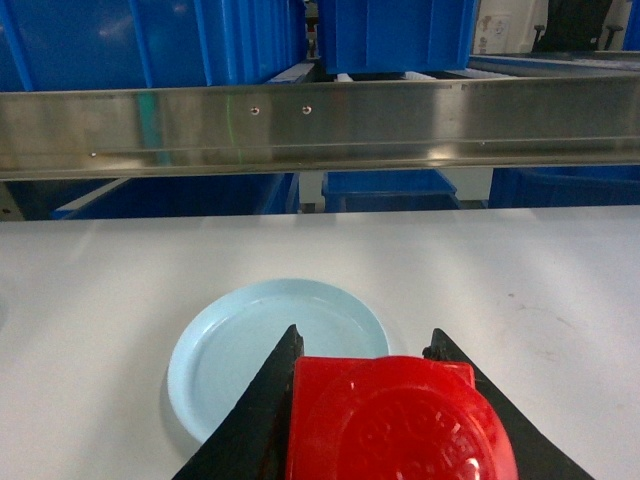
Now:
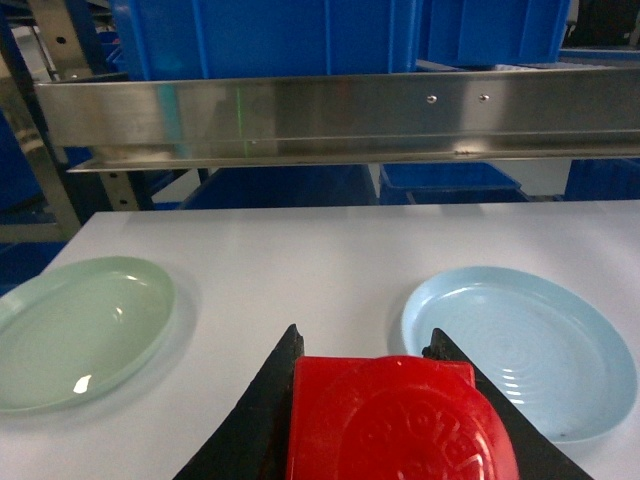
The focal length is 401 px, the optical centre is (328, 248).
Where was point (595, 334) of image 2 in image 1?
[378, 348]
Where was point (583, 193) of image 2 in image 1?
[500, 199]
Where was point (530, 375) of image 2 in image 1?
hidden
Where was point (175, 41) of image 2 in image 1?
out of view
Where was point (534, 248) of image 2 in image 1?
[370, 259]
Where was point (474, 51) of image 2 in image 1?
[383, 58]
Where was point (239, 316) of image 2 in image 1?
[42, 330]
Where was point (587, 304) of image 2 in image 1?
[378, 318]
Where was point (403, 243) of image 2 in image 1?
[242, 254]
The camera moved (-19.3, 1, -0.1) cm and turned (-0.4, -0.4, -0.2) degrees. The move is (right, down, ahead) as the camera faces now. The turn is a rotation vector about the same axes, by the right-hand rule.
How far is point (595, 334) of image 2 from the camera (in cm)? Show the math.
Same point in image 1: (378, 348)
Lens distortion: small
Without the rotation = (378, 348) rotated by (0.4, 0.4, 0.2) degrees = (380, 345)
Disparity in x = 380 - 595 = -215 px
Pixels from centre = 380 - 328 = 52 px
Depth = (focal length × move right - pixels from centre × move ahead) / disparity = (401 × (-19.3) - 52 × (-0.1)) / (-215) = (-7739.3 - (-5.2)) / (-215) = -7734.1 / (-215) = 36.0 cm
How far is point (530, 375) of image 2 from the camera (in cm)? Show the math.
Same point in image 1: hidden, so can't triangulate
Depth ≈ 33.2 cm
